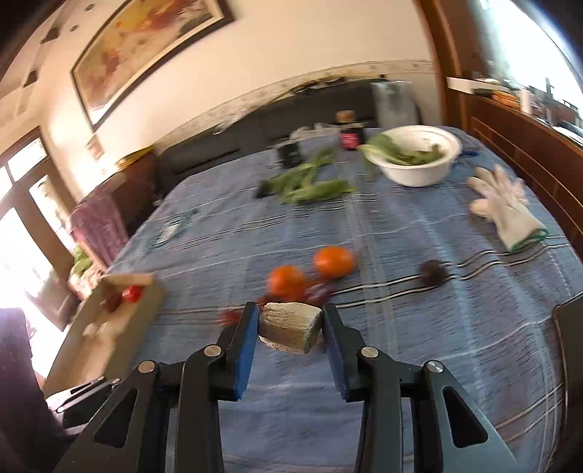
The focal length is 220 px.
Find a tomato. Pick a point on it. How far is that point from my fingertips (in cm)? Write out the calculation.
Where the fingertips would meet: pixel (289, 312), depth ≈ 12.9 cm
Tomato: pixel (332, 261), depth ≈ 20.9 cm
Forward = object depth - fingertip depth = 20.9 - 12.9 = 8.0 cm
Right of the fingertips ≈ 4.1 cm
Down from the fingertips ≈ -2.7 cm
Straight-line distance = √(forward² + right² + down²) = √(8.0² + 4.1² + (-2.7)²) = 9.4 cm
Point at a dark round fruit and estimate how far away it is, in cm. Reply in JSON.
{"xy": [434, 273], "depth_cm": 16.5}
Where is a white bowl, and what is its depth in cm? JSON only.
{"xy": [414, 136], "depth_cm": 30.5}
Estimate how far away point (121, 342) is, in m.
0.19
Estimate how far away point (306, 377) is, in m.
0.16
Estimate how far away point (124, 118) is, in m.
1.41
